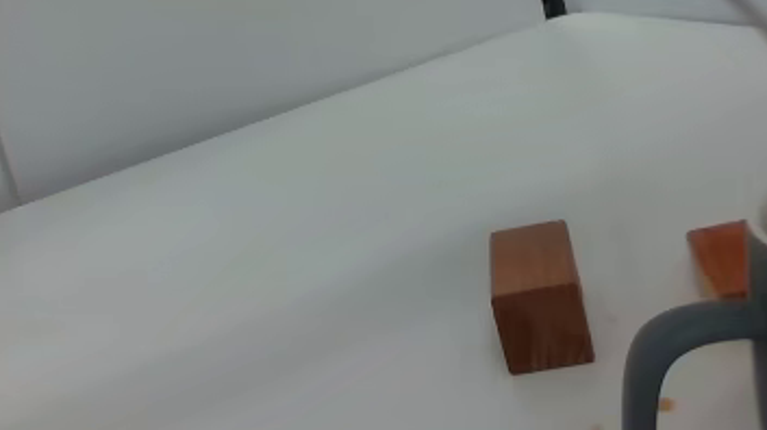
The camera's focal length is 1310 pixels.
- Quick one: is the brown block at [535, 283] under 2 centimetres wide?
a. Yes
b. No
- b
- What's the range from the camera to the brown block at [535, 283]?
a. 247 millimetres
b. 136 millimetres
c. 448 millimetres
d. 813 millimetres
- c
